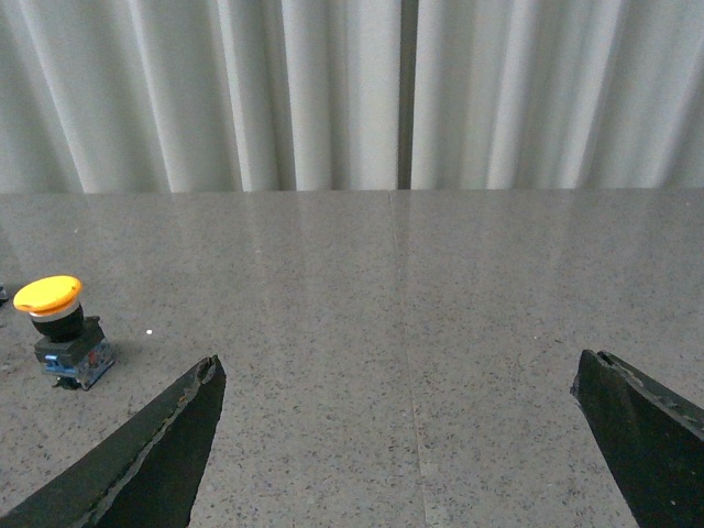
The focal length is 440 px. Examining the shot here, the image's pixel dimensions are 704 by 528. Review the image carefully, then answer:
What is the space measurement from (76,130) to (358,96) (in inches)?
16.71

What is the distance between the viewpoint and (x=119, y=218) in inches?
23.30

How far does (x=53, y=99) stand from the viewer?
2.113 feet

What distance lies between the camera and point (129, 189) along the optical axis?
72.6cm

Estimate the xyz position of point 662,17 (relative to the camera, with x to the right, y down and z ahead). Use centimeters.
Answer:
(41.4, -33.7, 58.1)

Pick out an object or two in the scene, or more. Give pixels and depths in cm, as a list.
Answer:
- yellow button [61,331]: 29.6 cm

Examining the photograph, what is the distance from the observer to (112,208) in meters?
0.62

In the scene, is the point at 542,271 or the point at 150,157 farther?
the point at 150,157

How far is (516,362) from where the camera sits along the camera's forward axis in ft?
1.12

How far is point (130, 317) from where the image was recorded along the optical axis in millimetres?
397

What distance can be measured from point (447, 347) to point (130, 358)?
0.26 m

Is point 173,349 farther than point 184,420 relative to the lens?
Yes

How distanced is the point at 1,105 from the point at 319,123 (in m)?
0.47

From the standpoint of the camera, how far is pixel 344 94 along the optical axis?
0.65 meters

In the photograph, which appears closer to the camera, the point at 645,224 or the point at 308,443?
the point at 308,443

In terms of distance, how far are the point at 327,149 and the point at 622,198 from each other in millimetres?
441

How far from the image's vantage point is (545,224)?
558 millimetres

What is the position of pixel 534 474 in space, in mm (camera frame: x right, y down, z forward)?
(108, 122, 259)
